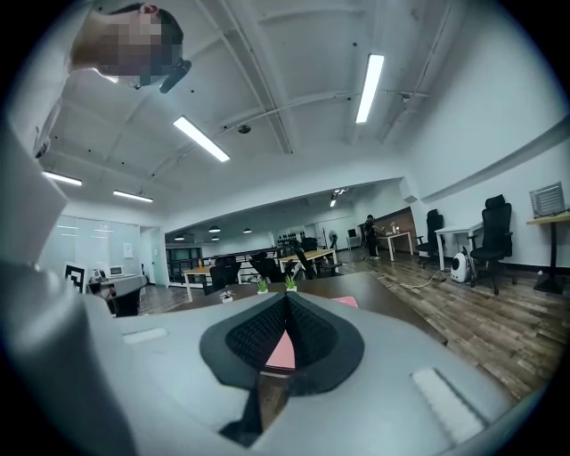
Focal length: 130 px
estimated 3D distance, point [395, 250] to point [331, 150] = 403 cm.
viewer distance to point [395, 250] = 395 cm.
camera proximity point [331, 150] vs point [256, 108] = Point [256, 108].
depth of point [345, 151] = 287 cm.
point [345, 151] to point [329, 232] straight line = 289 cm.
